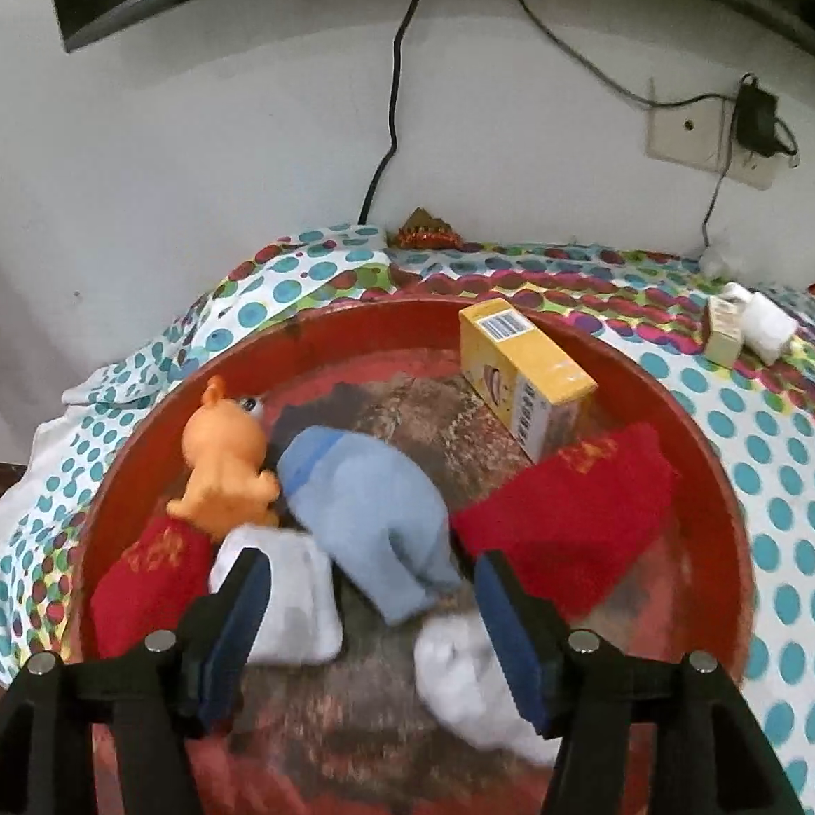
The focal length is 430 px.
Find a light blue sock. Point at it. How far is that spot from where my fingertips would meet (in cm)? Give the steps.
Where the fingertips would meet: at (370, 552), depth ≈ 13.1 cm
Light blue sock: at (372, 510), depth ≈ 16.2 cm
Ahead = object depth - fingertip depth = 16.2 - 13.1 = 3.1 cm
Right of the fingertips ≈ 0.1 cm
Down from the fingertips ≈ -0.8 cm
Total distance = sqrt(ahead^2 + right^2 + down^2) = sqrt(3.1^2 + 0.1^2 + (-0.8)^2) = 3.2 cm
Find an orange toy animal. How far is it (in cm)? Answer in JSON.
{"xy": [223, 461], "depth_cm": 19.2}
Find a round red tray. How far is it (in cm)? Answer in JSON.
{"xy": [721, 503], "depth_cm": 15.1}
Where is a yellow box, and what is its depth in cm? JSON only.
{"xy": [525, 376], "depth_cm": 19.6}
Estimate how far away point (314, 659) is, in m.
0.157
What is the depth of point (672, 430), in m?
0.188
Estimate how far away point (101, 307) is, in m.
0.531
